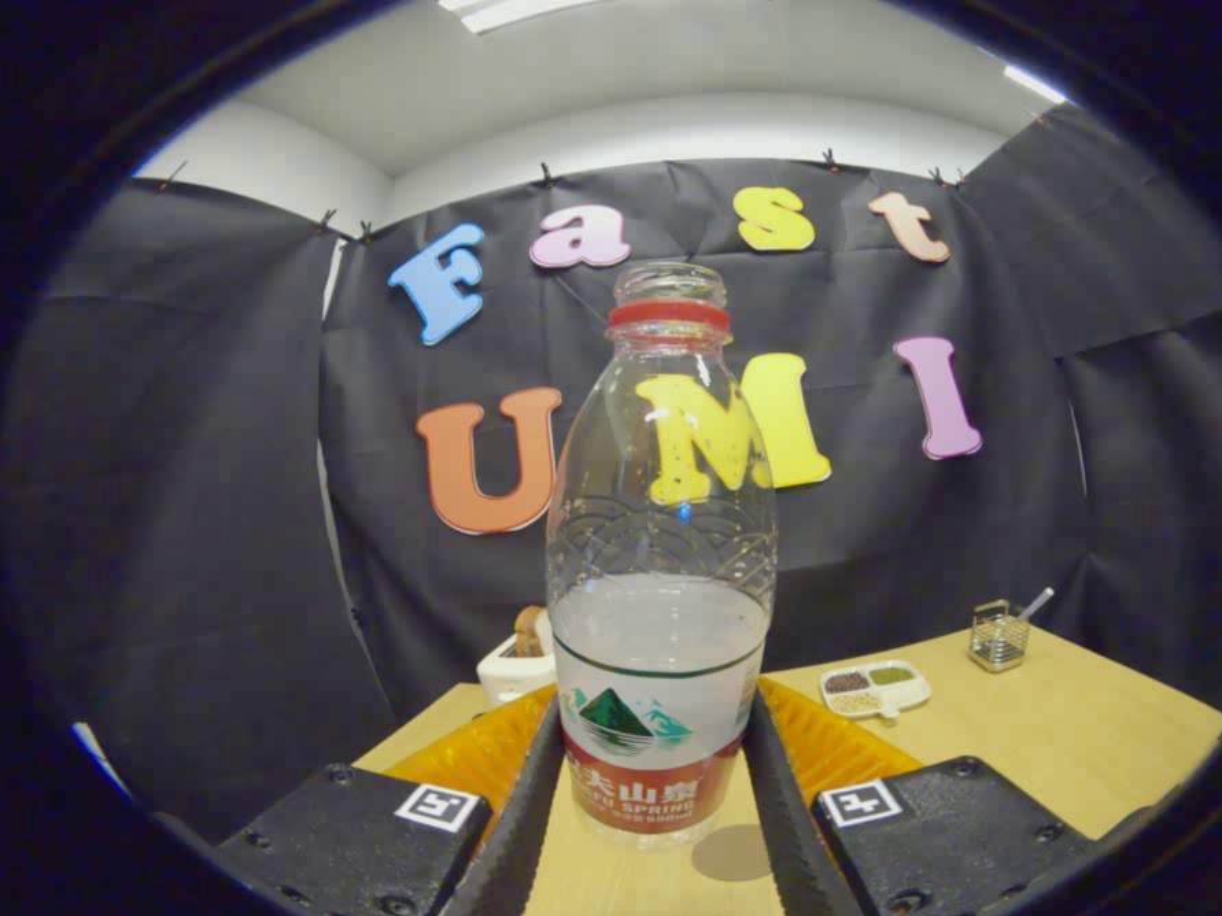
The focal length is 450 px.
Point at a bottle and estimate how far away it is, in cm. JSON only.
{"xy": [664, 498], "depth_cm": 9.7}
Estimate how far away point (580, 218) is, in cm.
86.2
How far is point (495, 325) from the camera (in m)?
0.857
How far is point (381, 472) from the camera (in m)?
0.841
